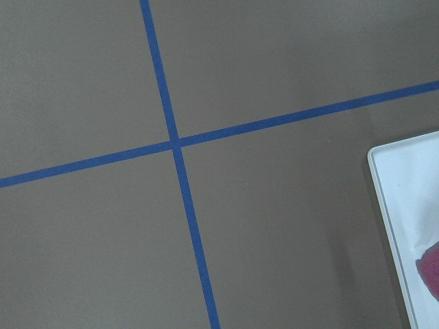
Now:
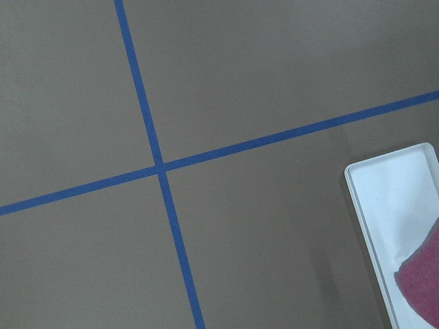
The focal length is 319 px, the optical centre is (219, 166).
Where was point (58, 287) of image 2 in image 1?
[66, 261]
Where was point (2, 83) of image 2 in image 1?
[13, 48]
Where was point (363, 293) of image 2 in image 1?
[380, 280]
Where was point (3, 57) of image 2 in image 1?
[14, 21]
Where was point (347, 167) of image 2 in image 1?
[370, 150]
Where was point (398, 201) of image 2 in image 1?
[422, 188]
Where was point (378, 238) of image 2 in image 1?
[398, 225]
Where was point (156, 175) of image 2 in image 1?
[171, 151]
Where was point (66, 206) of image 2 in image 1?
[77, 179]
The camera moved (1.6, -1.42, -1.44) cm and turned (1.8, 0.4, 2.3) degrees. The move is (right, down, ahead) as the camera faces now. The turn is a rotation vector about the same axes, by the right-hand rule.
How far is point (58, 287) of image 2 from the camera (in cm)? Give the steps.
Match in image 1: (66, 261)
Lens distortion: small
Corrected for the turn = (66, 261) rotated by (-1.8, -0.4, -2.3) degrees = (66, 279)
Disparity in x = 66 - 58 = 8 px, too small to triangulate
Estimated depth ≈ 36.0 cm
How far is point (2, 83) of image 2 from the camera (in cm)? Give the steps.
Match in image 1: (13, 48)
Lens distortion: small
Corrected for the turn = (13, 48) rotated by (-1.8, -0.4, -2.3) degrees = (8, 67)
Disparity in y = 67 - 83 = -16 px
Pixels from centre = 67 - 166 = -99 px
Depth = (focal length · move down - pixels from centre · move ahead) / disparity = (319 · (-1.42) - (-99) · (-1.44)) / (-16) = (-452.98 - 142.56) / (-16) = -595.54 / (-16) = 37.2 cm
